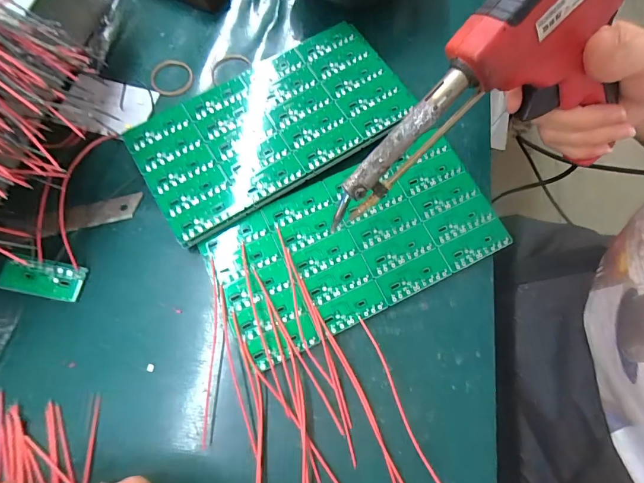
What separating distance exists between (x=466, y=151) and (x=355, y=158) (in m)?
0.086

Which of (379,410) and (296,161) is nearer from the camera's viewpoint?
(379,410)

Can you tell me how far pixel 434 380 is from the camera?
225 mm

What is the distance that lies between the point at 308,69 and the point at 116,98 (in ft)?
0.515

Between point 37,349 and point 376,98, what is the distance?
283 mm

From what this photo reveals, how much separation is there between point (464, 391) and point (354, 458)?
3.05 inches

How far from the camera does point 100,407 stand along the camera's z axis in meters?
0.239

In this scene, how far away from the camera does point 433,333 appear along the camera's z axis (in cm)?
23.4

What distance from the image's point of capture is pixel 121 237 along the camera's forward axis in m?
0.273

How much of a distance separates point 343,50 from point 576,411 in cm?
35.9

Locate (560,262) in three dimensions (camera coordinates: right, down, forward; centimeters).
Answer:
(25.0, 2.2, 36.7)

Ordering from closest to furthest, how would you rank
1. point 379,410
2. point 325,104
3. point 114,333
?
point 379,410, point 114,333, point 325,104

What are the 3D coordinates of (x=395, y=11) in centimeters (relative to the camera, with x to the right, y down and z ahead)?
(6.4, -19.6, 31.0)

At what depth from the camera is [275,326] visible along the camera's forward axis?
238mm

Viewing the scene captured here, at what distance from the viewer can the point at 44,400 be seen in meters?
0.242

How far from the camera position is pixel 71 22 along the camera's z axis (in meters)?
0.312

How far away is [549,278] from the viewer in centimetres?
35.7

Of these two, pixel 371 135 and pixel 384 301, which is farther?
pixel 371 135

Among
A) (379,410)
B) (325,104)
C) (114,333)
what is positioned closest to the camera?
(379,410)

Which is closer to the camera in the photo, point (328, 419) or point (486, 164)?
point (328, 419)

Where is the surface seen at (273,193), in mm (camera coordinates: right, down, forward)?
(-32, -33, 258)

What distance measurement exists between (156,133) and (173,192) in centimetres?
5.0

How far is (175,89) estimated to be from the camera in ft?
1.010
